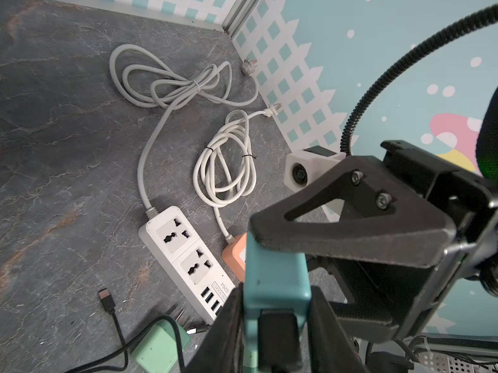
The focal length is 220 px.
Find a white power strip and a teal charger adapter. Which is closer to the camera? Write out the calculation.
White power strip: at (170, 237), depth ≈ 27.7 cm
Teal charger adapter: at (155, 353), depth ≈ 22.6 cm
Compare the depths: 22.6 < 27.7
Answer: teal charger adapter
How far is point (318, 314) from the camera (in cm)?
7.6
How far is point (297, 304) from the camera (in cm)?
8.1
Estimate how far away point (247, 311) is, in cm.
8.2
